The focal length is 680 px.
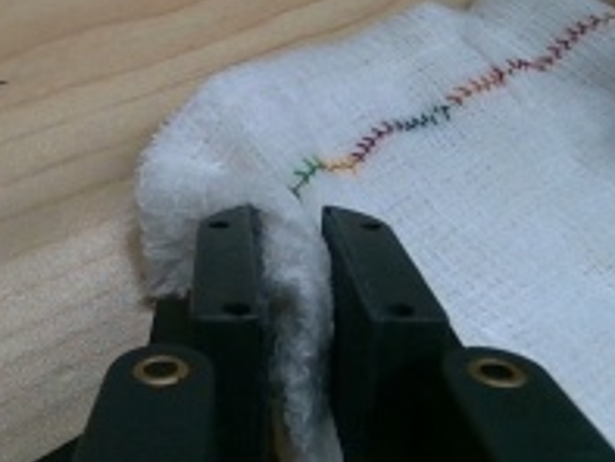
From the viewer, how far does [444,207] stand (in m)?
0.122

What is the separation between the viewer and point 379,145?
0.418ft

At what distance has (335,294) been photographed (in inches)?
3.50

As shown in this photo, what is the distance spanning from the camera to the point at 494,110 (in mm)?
146

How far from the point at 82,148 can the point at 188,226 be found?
0.037 m

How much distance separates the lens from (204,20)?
14.9cm

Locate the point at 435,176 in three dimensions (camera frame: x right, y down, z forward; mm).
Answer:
(23, -10, 127)

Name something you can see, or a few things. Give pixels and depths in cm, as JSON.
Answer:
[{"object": "cloth", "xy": [526, 213], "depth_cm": 12.9}]

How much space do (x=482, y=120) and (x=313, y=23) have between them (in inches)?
1.80

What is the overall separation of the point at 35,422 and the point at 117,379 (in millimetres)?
39

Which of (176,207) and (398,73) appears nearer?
(176,207)

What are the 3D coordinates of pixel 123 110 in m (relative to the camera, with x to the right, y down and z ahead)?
(-0.036, -0.024, 0.129)

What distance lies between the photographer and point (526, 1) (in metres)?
0.172

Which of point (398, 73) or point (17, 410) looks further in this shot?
point (398, 73)

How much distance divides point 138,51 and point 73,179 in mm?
35

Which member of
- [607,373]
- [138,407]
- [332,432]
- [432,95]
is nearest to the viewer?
[138,407]

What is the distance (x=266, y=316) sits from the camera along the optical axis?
3.17 inches

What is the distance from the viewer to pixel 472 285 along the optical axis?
0.114 meters
